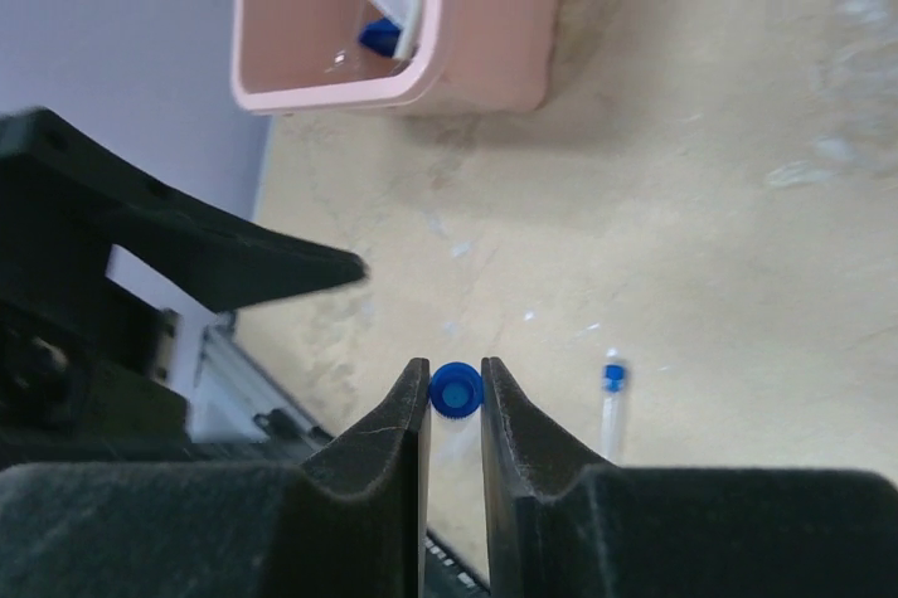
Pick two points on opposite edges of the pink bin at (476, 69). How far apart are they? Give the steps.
True size ≈ 22.9 cm
Edges: (233, 57), (548, 57)
Size in pixels = 548 − 233 = 315 px
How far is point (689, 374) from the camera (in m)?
0.343
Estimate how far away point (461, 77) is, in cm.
31.1
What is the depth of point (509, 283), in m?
0.431
